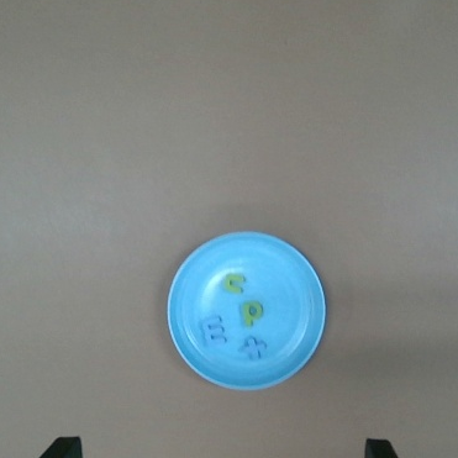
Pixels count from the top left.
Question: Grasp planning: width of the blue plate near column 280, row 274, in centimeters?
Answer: 20.1 centimeters

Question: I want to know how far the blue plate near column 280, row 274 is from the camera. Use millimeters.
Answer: 625 millimeters

